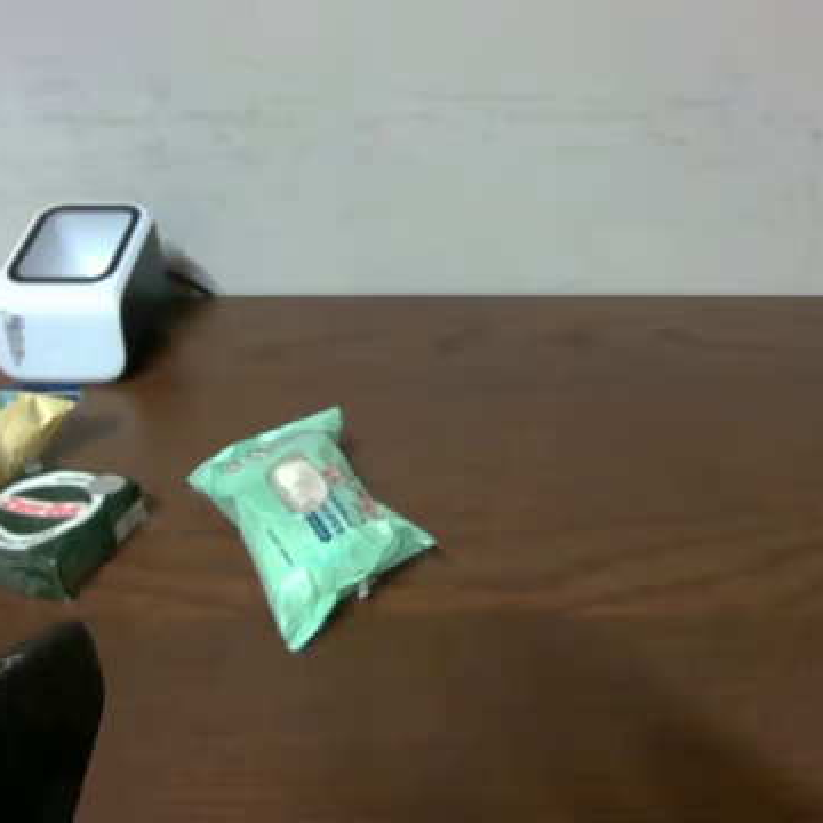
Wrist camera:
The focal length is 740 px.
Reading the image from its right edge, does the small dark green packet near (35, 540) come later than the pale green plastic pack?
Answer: Yes
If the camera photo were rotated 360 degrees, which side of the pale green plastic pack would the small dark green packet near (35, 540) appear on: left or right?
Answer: Left
